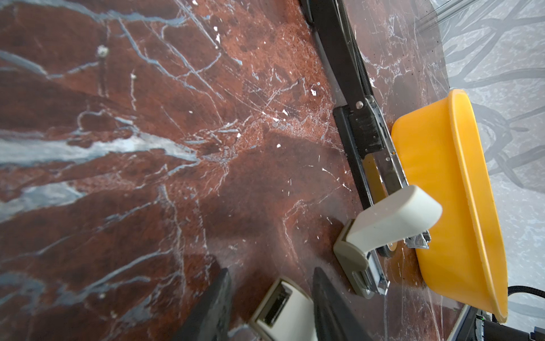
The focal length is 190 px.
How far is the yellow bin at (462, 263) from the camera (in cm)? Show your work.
True span ≈ 21.5 cm
Edges: (429, 105), (472, 305)
Span in the image = √((472 − 429)² + (305 − 105)²) = 205 px
Distance from the camera = focal length × true span ÷ span in the image = 190 × 21.5 ÷ 205 = 19.9 cm
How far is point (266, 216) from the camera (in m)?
0.120
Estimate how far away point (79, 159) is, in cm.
7.3
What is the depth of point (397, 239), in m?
0.109
